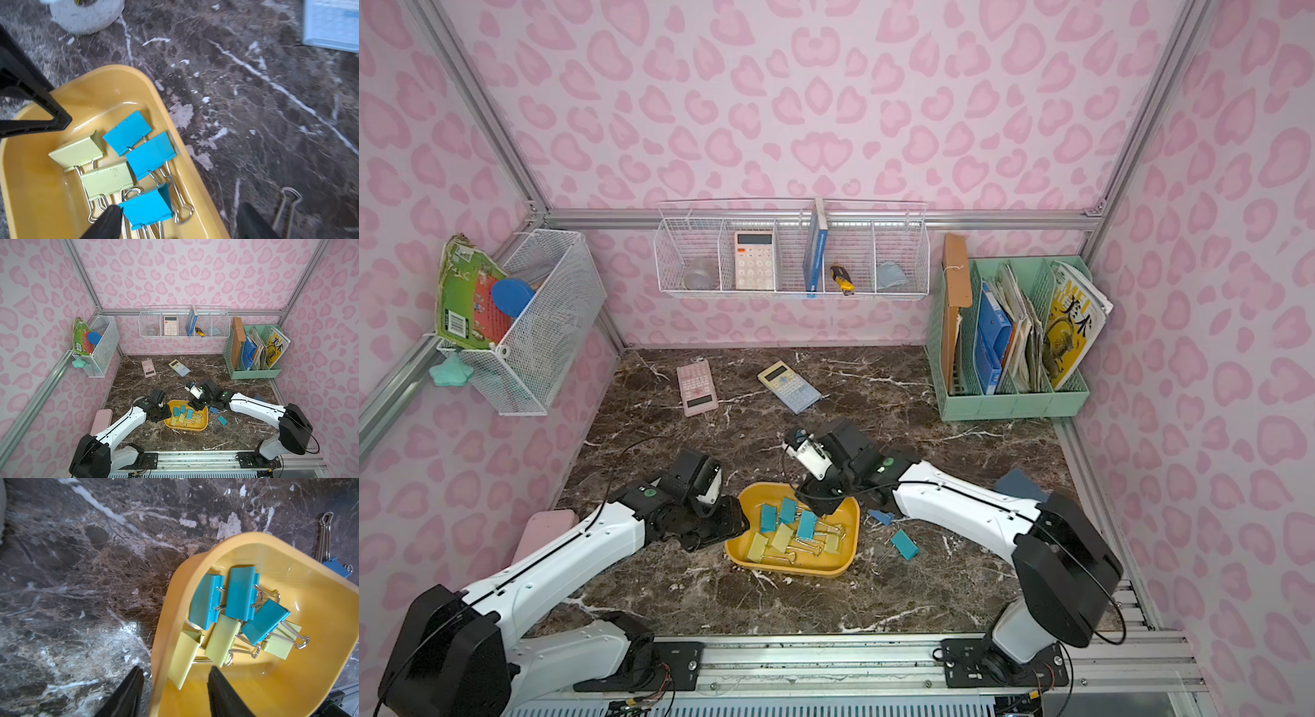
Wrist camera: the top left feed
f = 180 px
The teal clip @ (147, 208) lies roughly 3.8 in from the fingertips.
